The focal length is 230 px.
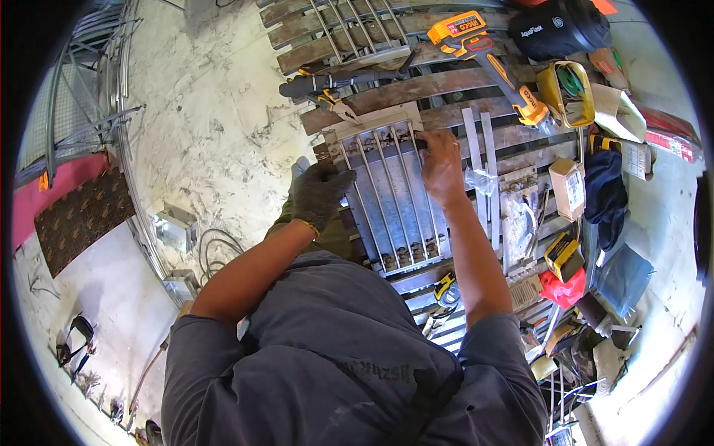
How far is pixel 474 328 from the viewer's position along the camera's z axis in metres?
0.349

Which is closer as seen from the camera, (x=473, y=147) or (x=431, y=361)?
(x=431, y=361)

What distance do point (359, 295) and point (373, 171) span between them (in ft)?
0.846

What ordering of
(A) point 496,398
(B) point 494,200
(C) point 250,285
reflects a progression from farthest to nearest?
(B) point 494,200, (C) point 250,285, (A) point 496,398

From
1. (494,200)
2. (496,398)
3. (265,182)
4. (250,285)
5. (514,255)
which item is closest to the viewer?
(496,398)

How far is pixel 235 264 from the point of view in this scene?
1.123ft

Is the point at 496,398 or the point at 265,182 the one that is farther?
the point at 265,182

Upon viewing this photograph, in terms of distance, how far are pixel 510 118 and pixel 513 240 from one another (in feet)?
1.094

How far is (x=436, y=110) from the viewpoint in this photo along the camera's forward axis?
1.368 feet

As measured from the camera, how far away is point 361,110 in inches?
16.54

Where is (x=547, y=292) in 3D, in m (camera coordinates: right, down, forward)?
(0.676, 0.235, 0.612)

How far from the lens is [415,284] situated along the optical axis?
60.0 centimetres

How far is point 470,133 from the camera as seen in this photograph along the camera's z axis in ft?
1.431

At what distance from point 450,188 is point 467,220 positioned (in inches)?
2.73

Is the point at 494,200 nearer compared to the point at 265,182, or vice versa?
the point at 494,200

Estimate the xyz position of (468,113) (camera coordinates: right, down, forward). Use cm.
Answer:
(23.1, -25.1, 41.7)

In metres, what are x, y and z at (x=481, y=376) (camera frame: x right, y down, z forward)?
(0.141, 0.178, 0.203)

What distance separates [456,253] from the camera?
421 millimetres

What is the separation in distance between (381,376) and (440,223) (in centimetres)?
38.4

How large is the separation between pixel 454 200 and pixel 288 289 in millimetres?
332

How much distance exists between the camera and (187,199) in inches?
53.78

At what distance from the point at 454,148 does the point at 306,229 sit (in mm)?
310

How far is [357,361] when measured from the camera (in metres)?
0.246
